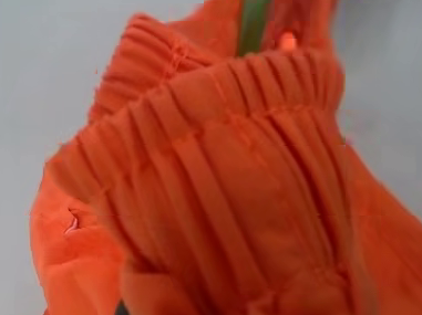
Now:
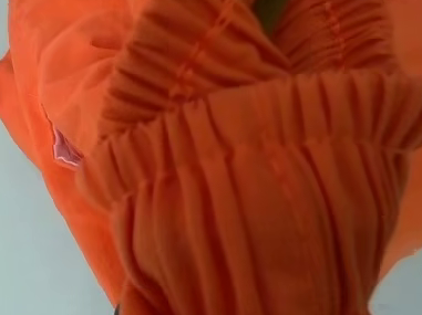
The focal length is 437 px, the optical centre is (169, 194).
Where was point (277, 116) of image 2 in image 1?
moved
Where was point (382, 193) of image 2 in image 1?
on the gripper
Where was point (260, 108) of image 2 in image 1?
moved
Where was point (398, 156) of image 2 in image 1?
on the gripper
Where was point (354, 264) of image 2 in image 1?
on the gripper
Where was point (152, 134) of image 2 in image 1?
moved
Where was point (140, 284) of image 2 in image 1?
on the gripper
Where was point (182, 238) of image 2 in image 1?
moved
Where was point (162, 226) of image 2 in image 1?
moved
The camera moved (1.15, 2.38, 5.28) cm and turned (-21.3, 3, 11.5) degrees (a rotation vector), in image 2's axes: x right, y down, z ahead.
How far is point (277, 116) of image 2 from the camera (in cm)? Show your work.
Same point in image 1: it moved, so can't triangulate
Depth ≈ 7.5 cm
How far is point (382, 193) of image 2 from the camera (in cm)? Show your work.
Same point in image 1: it moves with the camera, so can't triangulate
Depth ≈ 7.5 cm
